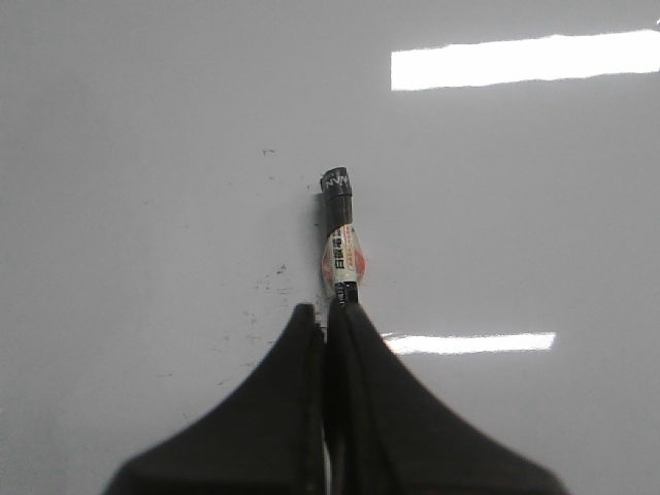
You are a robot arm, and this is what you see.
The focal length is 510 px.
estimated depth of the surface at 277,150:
39.1cm
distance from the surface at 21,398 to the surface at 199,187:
18.5cm
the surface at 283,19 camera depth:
41.4cm
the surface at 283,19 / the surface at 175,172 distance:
15.2cm
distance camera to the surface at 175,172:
38.7cm
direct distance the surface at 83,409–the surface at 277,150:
22.4cm
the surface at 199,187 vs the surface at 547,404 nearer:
The surface at 547,404
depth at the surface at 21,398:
34.2cm
